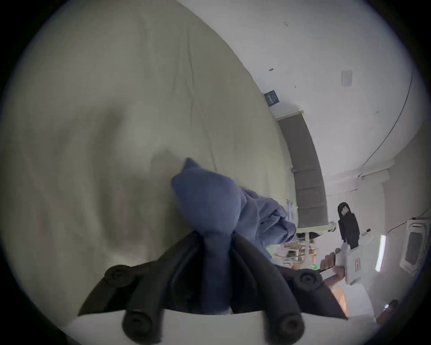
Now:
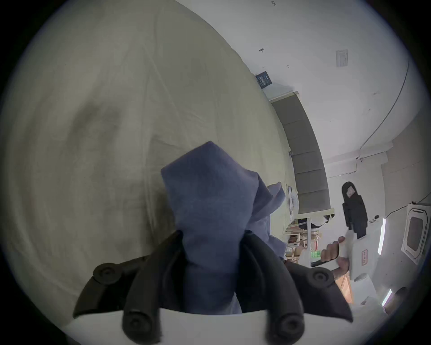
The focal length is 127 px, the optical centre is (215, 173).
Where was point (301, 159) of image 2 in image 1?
[302, 176]
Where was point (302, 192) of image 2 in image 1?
[301, 208]
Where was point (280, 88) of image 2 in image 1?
[287, 106]
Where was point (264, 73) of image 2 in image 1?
[273, 91]
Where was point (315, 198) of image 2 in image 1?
[313, 213]
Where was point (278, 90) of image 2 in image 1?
[284, 109]
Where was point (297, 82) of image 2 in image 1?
[303, 101]
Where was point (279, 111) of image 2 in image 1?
[284, 129]
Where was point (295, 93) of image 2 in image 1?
[300, 112]
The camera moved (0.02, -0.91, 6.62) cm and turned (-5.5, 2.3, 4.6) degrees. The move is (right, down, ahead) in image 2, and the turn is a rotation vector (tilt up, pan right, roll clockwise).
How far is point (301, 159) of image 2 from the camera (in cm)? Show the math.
In image 1: (302, 176)
Lens distortion: too large to triangulate
Depth ≈ 90.0 cm
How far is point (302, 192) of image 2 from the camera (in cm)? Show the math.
In image 1: (301, 208)
Lens distortion: too large to triangulate
Depth ≈ 86.2 cm
